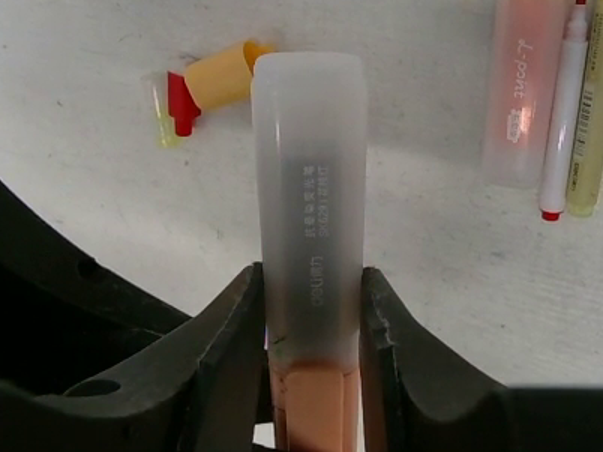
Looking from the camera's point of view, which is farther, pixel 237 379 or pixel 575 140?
pixel 575 140

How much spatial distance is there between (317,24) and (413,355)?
0.193 m

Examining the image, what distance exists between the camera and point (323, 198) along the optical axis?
0.125 meters

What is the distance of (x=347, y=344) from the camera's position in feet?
0.463

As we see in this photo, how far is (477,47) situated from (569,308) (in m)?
0.121

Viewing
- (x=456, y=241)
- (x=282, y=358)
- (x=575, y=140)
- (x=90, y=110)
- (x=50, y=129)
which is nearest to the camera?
(x=282, y=358)

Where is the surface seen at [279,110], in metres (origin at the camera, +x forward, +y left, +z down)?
(0.120, 0.004, -0.023)

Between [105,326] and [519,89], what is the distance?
15.8 cm

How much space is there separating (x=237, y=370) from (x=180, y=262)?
0.280 meters

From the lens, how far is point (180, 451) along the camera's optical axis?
2.60 inches

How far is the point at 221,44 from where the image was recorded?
0.922 feet

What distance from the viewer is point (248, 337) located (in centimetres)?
11.2

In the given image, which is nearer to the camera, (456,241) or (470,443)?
(470,443)

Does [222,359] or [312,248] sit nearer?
[222,359]

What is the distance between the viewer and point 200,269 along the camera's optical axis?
367 millimetres

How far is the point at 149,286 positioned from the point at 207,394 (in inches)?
13.25

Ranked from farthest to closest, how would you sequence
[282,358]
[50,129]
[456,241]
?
[50,129]
[456,241]
[282,358]

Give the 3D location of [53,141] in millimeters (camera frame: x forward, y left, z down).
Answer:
(381, 157, -53)

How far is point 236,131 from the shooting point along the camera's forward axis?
30.2 cm

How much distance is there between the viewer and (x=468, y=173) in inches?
9.75

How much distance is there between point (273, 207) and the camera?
128 mm

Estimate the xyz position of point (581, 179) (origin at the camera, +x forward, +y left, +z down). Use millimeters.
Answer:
(214, -105, -17)

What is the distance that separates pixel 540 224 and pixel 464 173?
0.126ft
